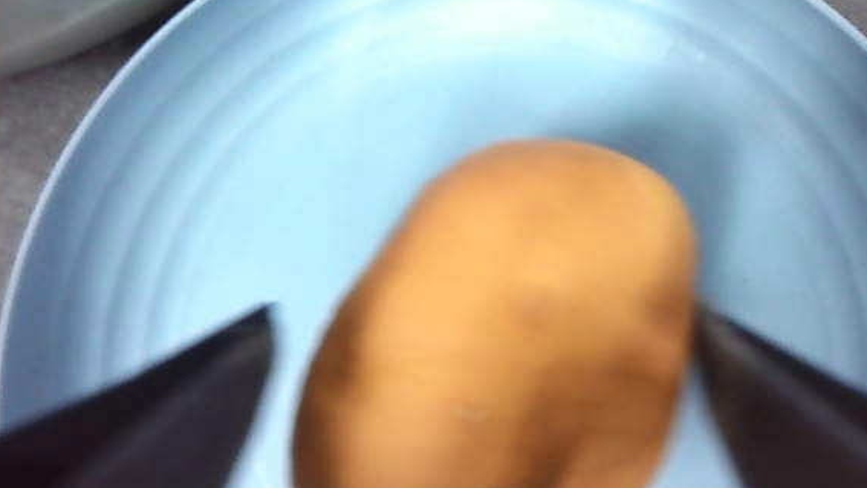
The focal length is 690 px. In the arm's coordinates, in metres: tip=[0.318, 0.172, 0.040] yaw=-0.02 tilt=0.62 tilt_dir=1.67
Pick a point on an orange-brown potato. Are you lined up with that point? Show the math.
Orange-brown potato: pixel (505, 328)
Where the gripper would land if lowered straight down: (485, 320)
Error right in the picture ≈ 0.005 m
Error up in the picture ≈ -0.003 m
Picture right, in the arm's axes = (cos(yaw), sin(yaw)) = (cos(-0.02), sin(-0.02)) = (1.000, -0.020)
Picture up, in the arm's axes = (-sin(yaw), cos(yaw)) = (0.020, 1.000)
Move = error right × picture right + error up × picture up = 0.005 × (1.000, -0.020) + (-0.003) × (0.020, 1.000) = (0.005, -0.003) m
Target = tip + move = (0.318, 0.172) + (0.005, -0.003) = (0.323, 0.169) m
Distance to move = √(0.005² + (-0.003)²) = 0.006 m
Lined up (within 0.02 m)? 0.006 < 0.02, so yes
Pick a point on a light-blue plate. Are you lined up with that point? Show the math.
Light-blue plate: pixel (442, 20)
Where the gripper would land if lowered straight down: (485, 320)
Error right in the picture ≈ -0.012 m
Error up in the picture ≈ 0.073 m
Picture right, in the arm's axes = (cos(yaw), sin(yaw)) = (cos(-0.02), sin(-0.02)) = (1.000, -0.020)
Picture up, in the arm's axes = (-sin(yaw), cos(yaw)) = (0.020, 1.000)
Move = error right × picture right + error up × picture up = -0.012 × (1.000, -0.020) + 0.073 × (0.020, 1.000) = (-0.011, 0.073) m
Target = tip + move = (0.318, 0.172) + (-0.011, 0.073) = (0.307, 0.245) m
Distance to move = √((-0.011)² + 0.073²) = 0.074 m
Lined up (within 0.02 m)? 0.074 ≥ 0.02, so no
